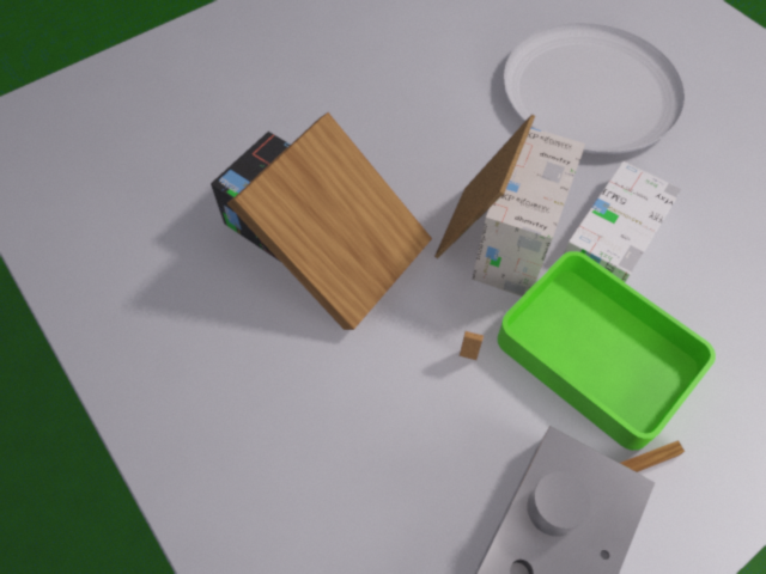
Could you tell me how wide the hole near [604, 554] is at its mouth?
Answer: 0.9 cm
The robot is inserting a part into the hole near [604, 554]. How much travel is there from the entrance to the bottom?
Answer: 0.6 cm
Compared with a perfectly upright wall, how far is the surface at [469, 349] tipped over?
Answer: 0°
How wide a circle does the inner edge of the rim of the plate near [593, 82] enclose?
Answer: 24.6 cm
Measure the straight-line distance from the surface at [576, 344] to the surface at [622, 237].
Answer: 14.4 cm
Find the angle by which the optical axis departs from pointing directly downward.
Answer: 30°
